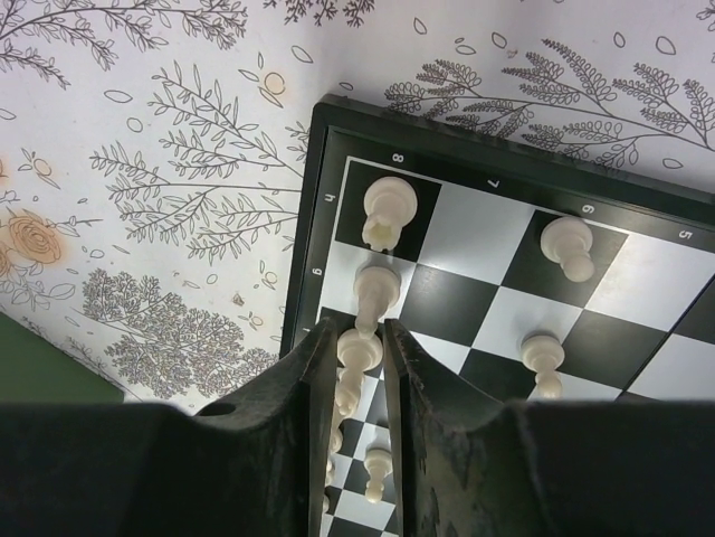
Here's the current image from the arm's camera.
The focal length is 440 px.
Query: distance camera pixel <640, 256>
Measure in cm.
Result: roughly 14.5 cm
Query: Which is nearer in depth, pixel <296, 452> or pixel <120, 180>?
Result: pixel <296, 452>
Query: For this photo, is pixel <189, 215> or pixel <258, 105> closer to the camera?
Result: pixel <258, 105>
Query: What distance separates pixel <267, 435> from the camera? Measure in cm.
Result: roughly 6.2 cm
